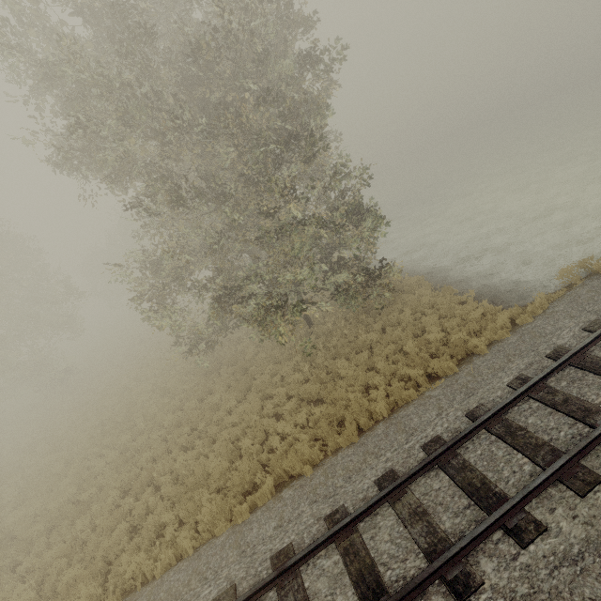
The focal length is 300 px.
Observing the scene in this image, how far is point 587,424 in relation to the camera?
241 inches

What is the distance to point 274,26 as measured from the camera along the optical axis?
28.6 ft

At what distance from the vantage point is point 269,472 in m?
9.54

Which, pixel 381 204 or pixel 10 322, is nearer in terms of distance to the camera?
pixel 10 322

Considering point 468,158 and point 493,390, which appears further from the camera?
point 468,158

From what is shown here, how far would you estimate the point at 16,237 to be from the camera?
26031 millimetres

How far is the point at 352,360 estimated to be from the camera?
1248cm

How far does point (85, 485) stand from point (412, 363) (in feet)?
44.8

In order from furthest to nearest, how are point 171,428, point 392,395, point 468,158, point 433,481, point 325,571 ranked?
point 468,158, point 171,428, point 392,395, point 433,481, point 325,571

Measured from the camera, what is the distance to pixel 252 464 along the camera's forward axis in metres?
9.76

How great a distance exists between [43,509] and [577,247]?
2573 cm

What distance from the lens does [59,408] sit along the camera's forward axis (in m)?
22.8

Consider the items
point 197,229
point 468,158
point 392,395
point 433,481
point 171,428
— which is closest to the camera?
point 433,481

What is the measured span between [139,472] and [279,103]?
1527cm

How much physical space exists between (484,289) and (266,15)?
42.2 ft

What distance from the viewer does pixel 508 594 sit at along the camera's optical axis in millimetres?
4625

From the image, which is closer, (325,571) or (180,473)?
(325,571)

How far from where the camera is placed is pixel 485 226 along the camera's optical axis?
19656 mm

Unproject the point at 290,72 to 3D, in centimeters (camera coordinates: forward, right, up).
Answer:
(906, -30, 687)

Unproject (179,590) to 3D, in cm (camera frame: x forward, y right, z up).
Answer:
(700, -281, -674)

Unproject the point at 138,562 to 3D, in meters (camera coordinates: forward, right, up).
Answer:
(8.44, -4.55, -7.37)
